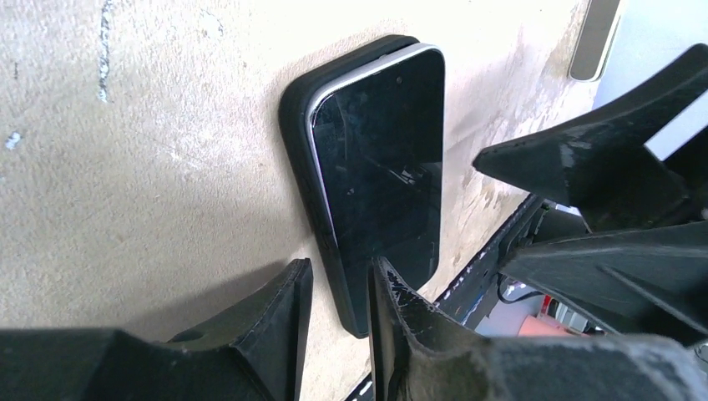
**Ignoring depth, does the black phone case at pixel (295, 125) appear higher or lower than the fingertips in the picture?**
In the picture, the black phone case at pixel (295, 125) appears higher than the fingertips.

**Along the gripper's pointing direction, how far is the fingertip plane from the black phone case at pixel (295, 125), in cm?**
That'd be 1.8cm.

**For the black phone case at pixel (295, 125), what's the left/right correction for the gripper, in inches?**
Approximately 0.5in to the left.

